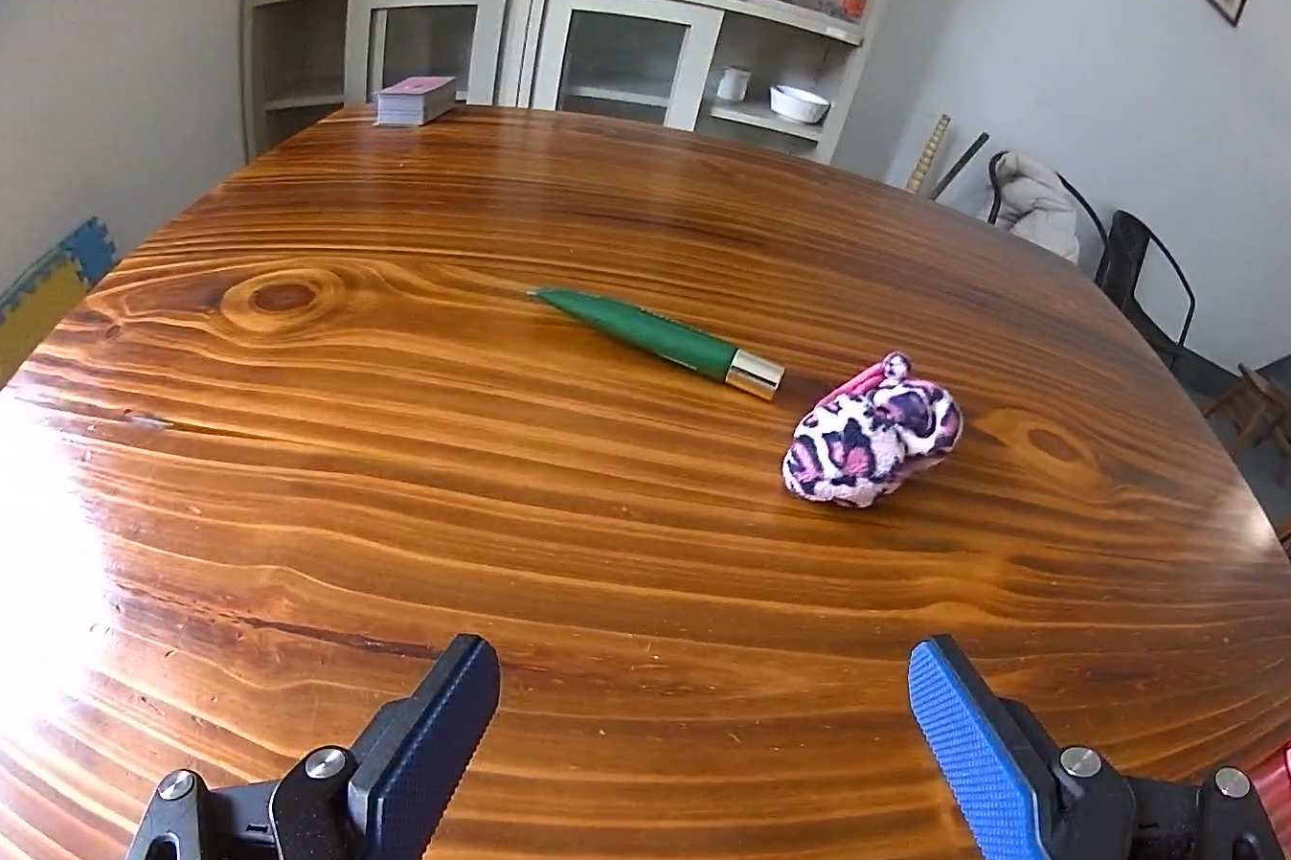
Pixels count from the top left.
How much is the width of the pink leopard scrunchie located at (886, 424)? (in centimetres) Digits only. 4.5
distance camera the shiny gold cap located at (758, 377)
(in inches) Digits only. 10.5
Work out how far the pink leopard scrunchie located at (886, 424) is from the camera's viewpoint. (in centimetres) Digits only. 22.0
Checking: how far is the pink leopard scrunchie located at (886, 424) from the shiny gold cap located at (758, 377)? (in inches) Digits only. 2.7
